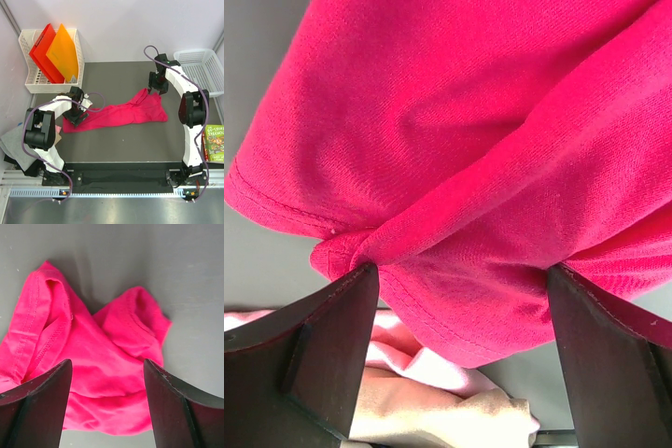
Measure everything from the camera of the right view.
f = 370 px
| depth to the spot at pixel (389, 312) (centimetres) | 20.5 |
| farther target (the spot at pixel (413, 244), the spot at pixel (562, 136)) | spot at pixel (413, 244) |
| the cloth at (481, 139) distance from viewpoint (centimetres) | 11.0 |
